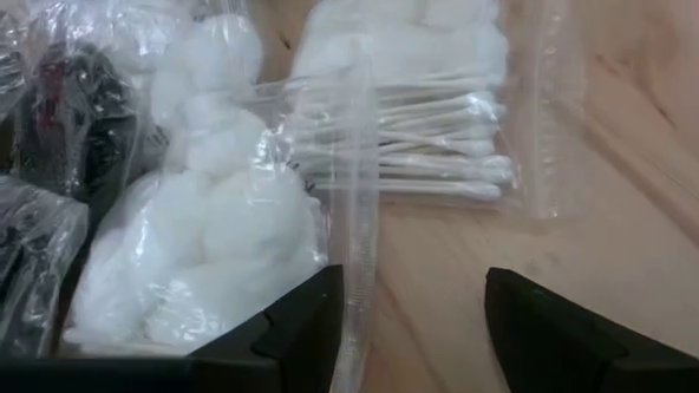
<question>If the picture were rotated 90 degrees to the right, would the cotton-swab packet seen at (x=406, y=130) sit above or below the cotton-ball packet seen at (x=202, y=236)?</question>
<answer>below</answer>
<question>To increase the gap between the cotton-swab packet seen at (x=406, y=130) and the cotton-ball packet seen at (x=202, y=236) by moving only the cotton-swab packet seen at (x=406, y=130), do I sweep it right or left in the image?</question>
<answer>right</answer>
